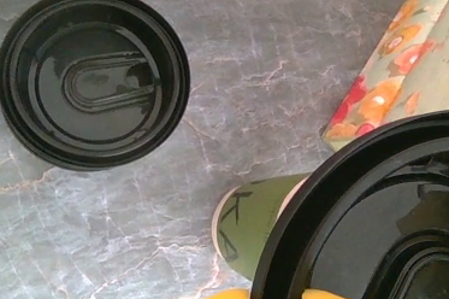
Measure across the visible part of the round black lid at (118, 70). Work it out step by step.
Actual size ~ 8.9 cm
Edges: (2, 104), (184, 51)
Apparent size = sqrt((184 - 2)**2 + (104 - 51)**2) = 190 px
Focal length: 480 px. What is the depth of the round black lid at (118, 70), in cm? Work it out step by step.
Distance = focal length * actual size / apparent size = 480 * 8.9 / 190 = 22.5 cm
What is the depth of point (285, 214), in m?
0.087
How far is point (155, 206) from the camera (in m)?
0.303
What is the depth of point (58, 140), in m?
0.227
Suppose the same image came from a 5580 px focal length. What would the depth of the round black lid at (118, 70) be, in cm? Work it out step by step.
Distance = focal length * actual size / apparent size = 5580 * 8.9 / 190 = 261.4 cm
